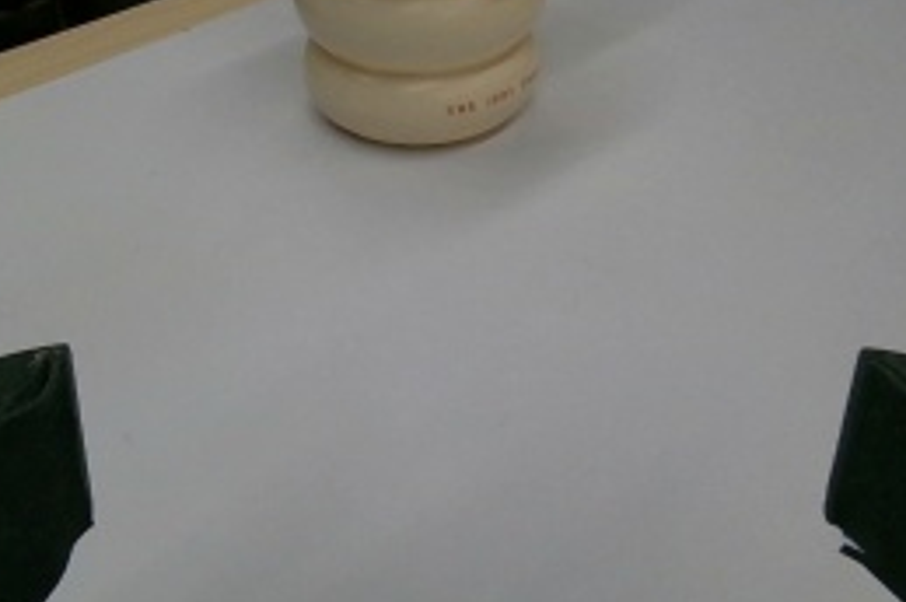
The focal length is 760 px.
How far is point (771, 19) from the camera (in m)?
0.395
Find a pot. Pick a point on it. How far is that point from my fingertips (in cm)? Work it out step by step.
Where the fingertips would meet: at (473, 384), depth: about 11.2 cm
Pot: at (425, 43), depth: about 28.1 cm
Forward = object depth - fingertip depth = 28.1 - 11.2 = 16.9 cm
Right of the fingertips: about -0.3 cm
Down from the fingertips: about -12.4 cm
Distance = sqrt(forward^2 + right^2 + down^2) = sqrt(16.9^2 + (-0.3)^2 + (-12.4)^2) = 21.0 cm
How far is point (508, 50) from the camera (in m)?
0.302
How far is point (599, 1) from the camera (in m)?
0.413
